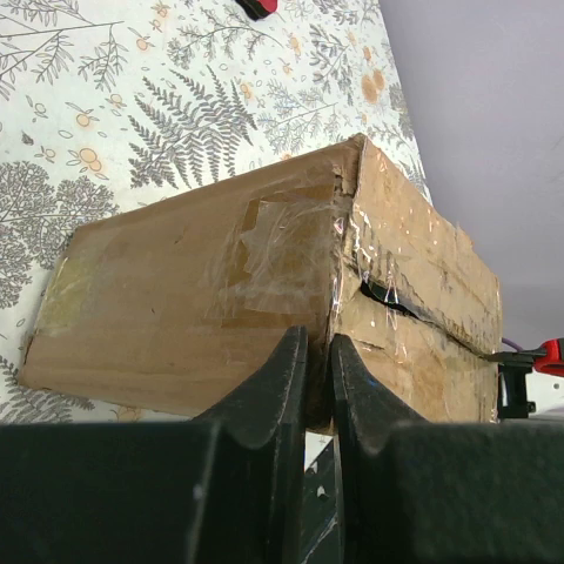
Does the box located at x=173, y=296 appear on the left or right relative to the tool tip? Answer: Left for the box located at x=173, y=296.
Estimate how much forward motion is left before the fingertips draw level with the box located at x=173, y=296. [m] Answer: Looks like 0.037 metres.
